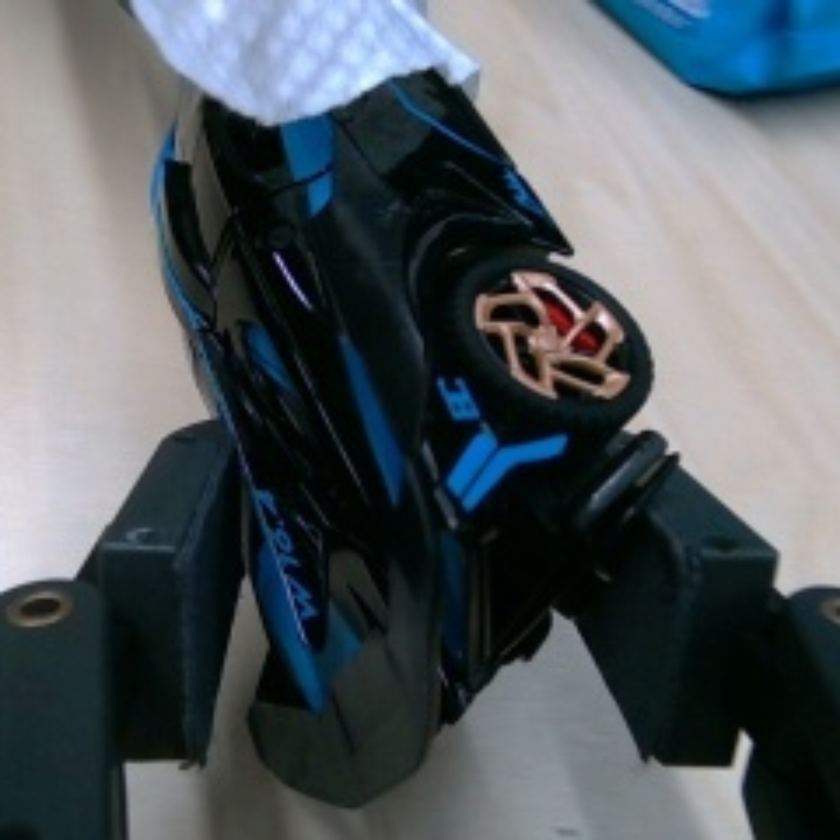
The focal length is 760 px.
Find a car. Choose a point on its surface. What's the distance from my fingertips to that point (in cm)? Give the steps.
Where the fingertips would meet: pixel (384, 464), depth ≈ 11.2 cm
Car: pixel (421, 365), depth ≈ 6.8 cm
Forward = object depth − fingertip depth = 6.8 − 11.2 = -4.4 cm
Right of the fingertips ≈ 0.0 cm
Down from the fingertips ≈ -1.1 cm
Straight-line distance = √(forward² + right² + down²) = √((-4.4)² + 0.0² + (-1.1)²) = 4.5 cm
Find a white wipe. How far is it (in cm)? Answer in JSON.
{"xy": [285, 57], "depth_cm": 8.3}
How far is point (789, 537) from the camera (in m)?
0.147
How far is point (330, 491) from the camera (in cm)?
7.9
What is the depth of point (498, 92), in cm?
22.0
